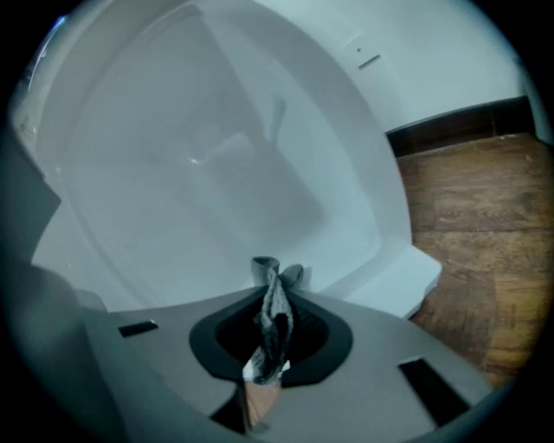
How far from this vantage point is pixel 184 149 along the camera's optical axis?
19.3 centimetres

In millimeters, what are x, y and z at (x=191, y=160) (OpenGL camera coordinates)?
(-155, 111, -201)

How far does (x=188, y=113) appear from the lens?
0.171 meters

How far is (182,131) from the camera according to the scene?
0.593ft

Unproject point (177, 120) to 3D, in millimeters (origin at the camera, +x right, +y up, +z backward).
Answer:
(-184, 188, -172)

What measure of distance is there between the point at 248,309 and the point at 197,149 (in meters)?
0.254

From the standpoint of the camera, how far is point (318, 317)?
0.199 ft

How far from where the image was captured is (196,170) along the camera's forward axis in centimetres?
20.5

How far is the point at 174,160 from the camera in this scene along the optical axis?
0.641 ft

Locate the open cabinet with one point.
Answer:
(216, 156)

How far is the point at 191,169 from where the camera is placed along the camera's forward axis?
0.671ft

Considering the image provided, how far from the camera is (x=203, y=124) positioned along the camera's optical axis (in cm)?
18.2
